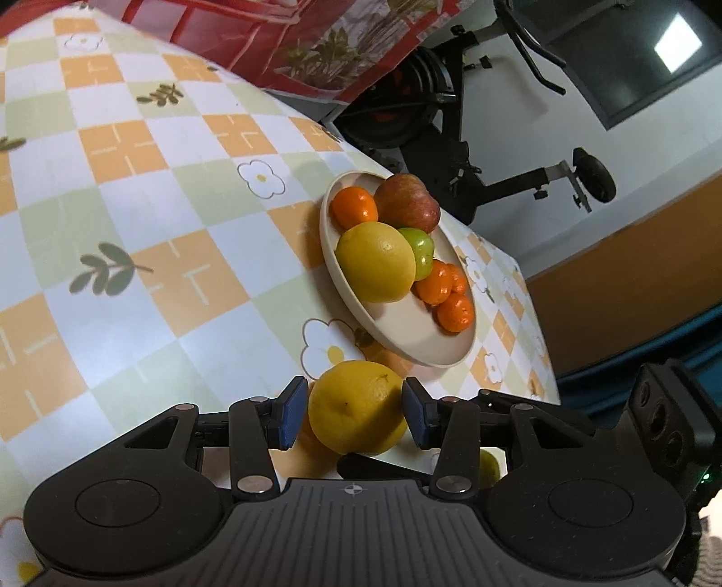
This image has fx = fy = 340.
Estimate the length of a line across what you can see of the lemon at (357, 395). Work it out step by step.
Physical size ≈ 4.7 cm
Edges: (357, 360), (357, 453)
Apparent size = 453 - 360 = 93 px
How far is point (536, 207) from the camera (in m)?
1.26
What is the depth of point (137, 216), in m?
0.16
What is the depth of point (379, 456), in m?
0.21
